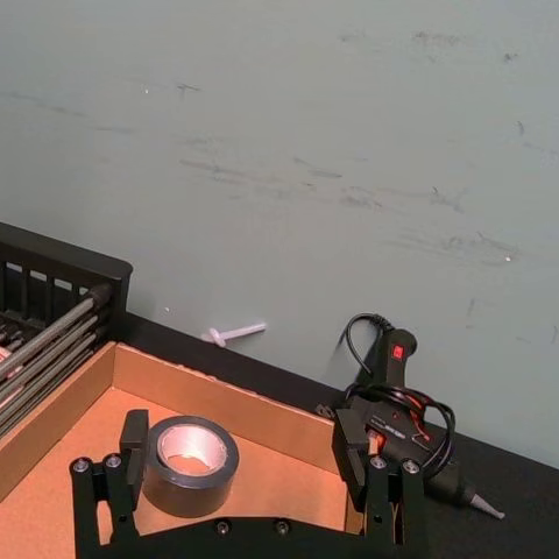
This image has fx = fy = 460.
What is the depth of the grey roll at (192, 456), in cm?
28.1
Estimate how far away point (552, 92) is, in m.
0.295
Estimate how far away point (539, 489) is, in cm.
34.5
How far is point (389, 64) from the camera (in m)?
0.320
